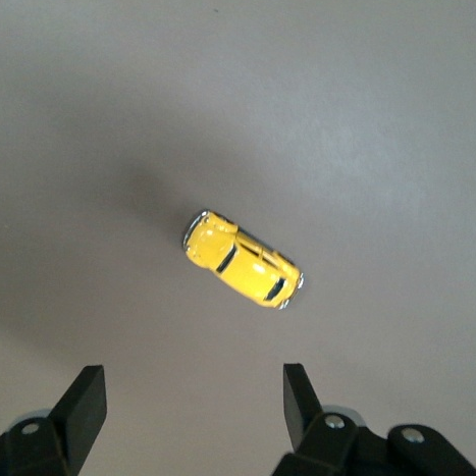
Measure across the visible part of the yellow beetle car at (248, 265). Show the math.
True size ≈ 11.1 cm
Opposite edges: (189, 226), (294, 295)
Size in the image = √((294 - 189)² + (295 - 226)²) = 126 px
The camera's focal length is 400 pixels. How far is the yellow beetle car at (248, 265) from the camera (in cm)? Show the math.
Distance from the camera = focal length · true size / size in the image = 400 · 11.1 / 126 = 35.2 cm
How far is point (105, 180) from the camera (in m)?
0.360
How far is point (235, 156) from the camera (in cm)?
34.4
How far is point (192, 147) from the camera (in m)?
0.345
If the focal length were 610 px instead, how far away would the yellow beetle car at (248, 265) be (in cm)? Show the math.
Distance from the camera = focal length · true size / size in the image = 610 · 11.1 / 126 = 53.7 cm
